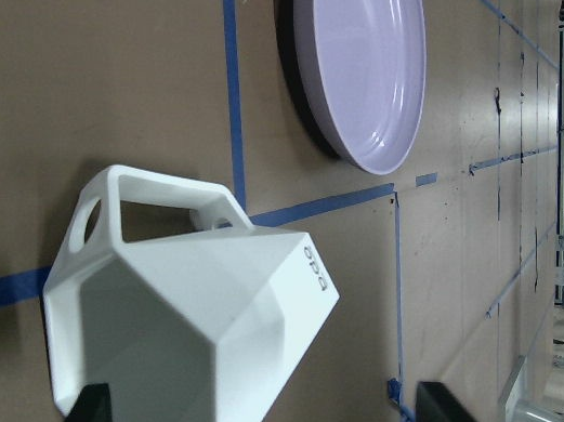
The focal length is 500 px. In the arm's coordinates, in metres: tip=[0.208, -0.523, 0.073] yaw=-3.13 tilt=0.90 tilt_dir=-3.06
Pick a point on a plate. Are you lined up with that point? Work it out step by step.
Plate: at (359, 39)
Spot straight below the gripper: (260, 387)
Error right in the picture ≈ 0.234 m
Error up in the picture ≈ 0.175 m
Picture right, in the arm's axes = (cos(yaw), sin(yaw)) = (cos(-3.13), sin(-3.13)) = (-1.000, -0.012)
Picture up, in the arm's axes = (-sin(yaw), cos(yaw)) = (0.012, -1.000)
Move = error right × picture right + error up × picture up = 0.234 × (-1.000, -0.012) + 0.175 × (0.012, -1.000) = (-0.232, -0.178) m
New position = tip + move = (0.208, -0.523) + (-0.232, -0.178) = (-0.024, -0.701) m
Distance to move = √((-0.232)² + (-0.178)²) = 0.292 m
Lined up (within 0.02 m)? 0.292 ≥ 0.02, so no
